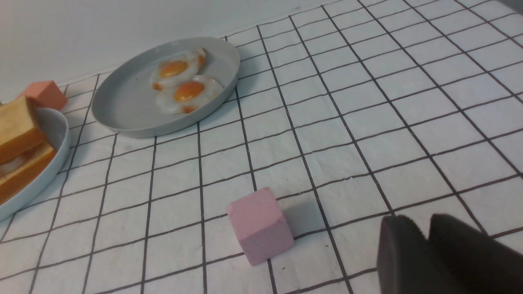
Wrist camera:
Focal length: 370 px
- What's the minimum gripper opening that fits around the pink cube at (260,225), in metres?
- 0.034 metres.
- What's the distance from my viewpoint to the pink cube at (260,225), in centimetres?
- 24.4 centimetres.
